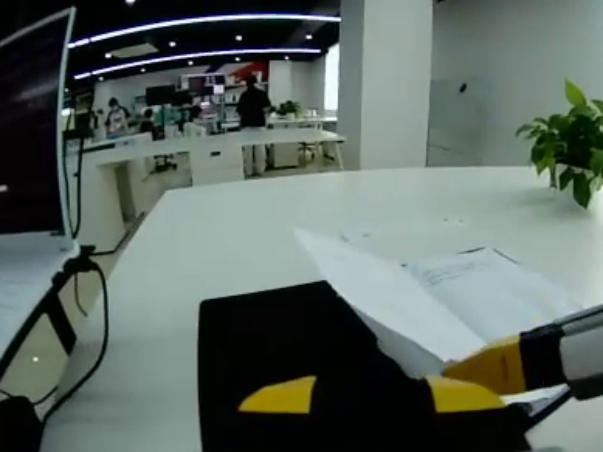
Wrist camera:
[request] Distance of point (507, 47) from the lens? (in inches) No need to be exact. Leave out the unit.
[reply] 94
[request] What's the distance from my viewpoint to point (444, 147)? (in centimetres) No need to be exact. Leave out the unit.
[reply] 350
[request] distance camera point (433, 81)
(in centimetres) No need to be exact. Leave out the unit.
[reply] 350
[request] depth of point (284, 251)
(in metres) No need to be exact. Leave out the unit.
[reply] 0.57
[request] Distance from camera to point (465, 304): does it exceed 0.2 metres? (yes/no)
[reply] yes
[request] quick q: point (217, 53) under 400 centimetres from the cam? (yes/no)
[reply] no
